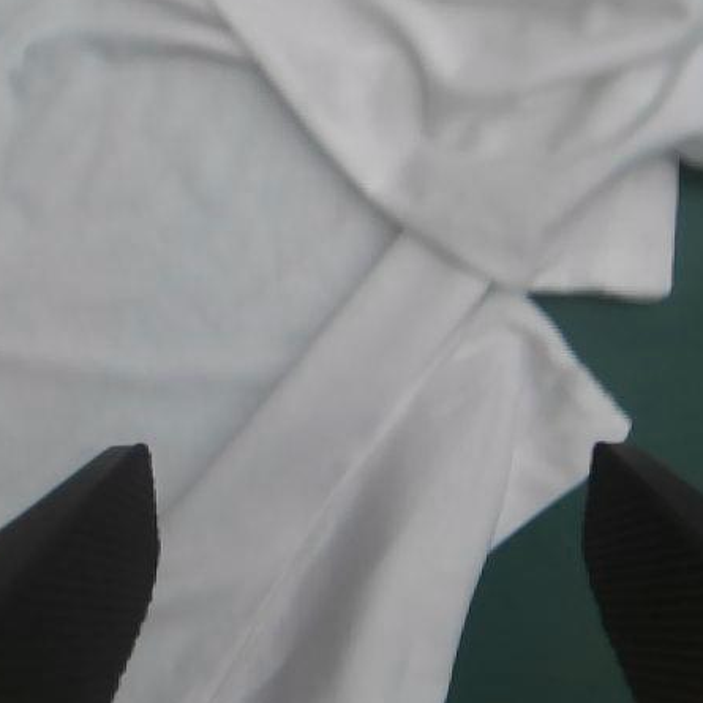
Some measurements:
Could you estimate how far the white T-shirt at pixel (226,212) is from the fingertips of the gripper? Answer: approximately 0.216 meters
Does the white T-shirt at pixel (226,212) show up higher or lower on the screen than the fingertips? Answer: higher
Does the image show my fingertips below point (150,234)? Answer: yes
